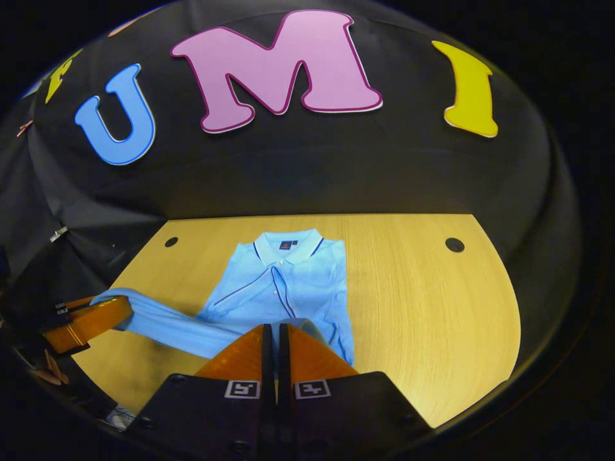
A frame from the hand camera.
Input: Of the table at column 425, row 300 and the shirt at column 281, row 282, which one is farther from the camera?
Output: shirt
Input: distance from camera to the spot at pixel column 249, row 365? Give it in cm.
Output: 7.9
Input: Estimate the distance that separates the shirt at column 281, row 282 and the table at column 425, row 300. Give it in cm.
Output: 29.1
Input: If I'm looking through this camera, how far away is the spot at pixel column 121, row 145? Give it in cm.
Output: 32.5
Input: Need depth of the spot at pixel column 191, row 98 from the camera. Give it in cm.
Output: 28.2
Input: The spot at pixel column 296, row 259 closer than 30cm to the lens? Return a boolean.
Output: False
